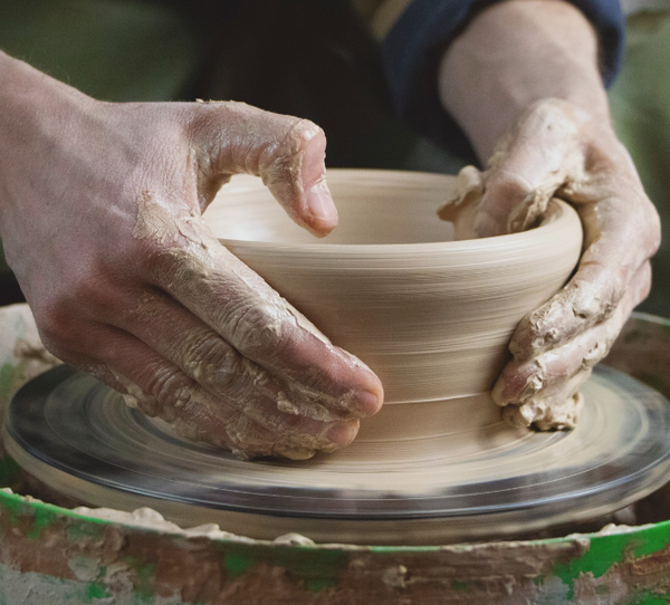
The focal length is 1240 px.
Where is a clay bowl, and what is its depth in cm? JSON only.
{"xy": [403, 280], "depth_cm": 57.4}
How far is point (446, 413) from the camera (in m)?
0.622
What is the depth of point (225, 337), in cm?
57.2
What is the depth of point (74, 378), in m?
0.735
